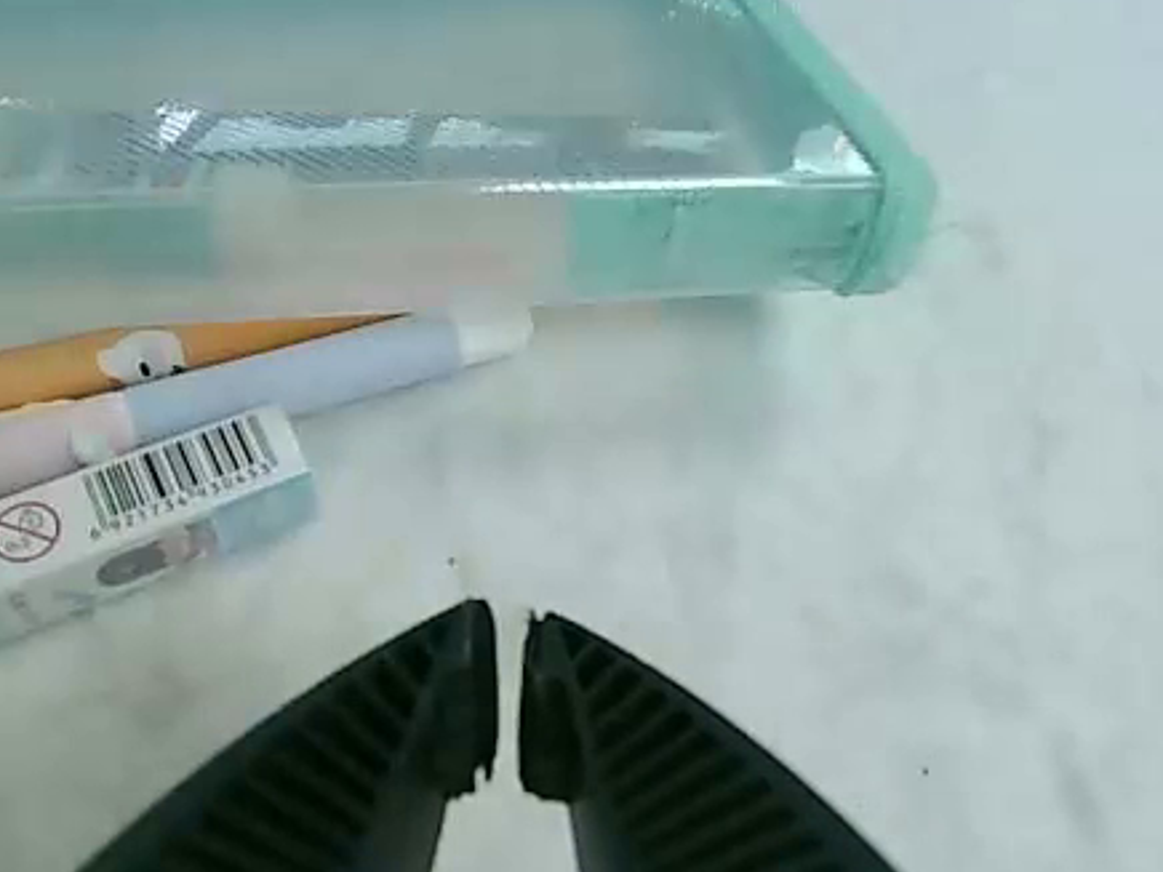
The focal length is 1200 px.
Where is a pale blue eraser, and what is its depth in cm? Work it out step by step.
Position in the image: (30, 558)
Edges: (85, 470), (130, 593)
Span in pixels = √((130 - 85)² + (593 - 470)²) = 131 px
True span ≈ 2.1 cm
Distance from the camera = focal length × true span / span in pixels = 1200 × 2.1 / 131 = 19.2 cm
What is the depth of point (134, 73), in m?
0.249
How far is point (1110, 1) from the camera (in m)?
0.307
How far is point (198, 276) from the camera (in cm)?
20.9
